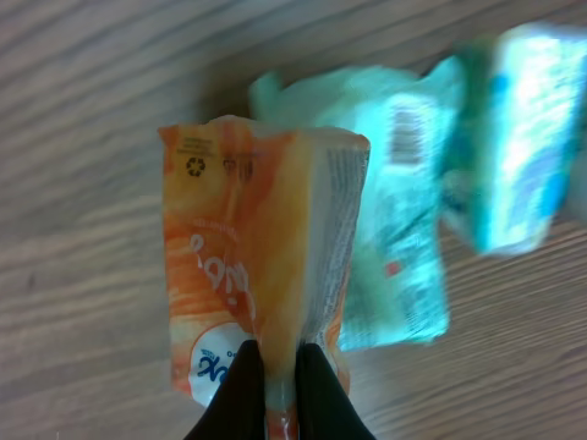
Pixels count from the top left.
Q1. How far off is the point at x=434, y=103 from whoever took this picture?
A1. 156 millimeters

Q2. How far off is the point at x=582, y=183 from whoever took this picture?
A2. 129 millimeters

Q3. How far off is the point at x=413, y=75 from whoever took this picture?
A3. 165 millimeters

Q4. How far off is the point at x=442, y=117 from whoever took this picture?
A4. 157 millimeters

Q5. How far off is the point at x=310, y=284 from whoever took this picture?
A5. 80 millimeters

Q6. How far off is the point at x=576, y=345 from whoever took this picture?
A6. 231 millimeters

